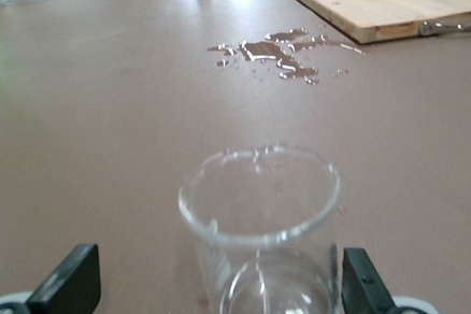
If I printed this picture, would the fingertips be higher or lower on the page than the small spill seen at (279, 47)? The fingertips are lower in the picture.
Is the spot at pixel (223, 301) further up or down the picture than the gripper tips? The spot at pixel (223, 301) is further down in the picture.
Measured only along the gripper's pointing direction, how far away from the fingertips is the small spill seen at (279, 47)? 28.5 centimetres along the approach axis.
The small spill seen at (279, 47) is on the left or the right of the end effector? For the small spill seen at (279, 47), it's right.
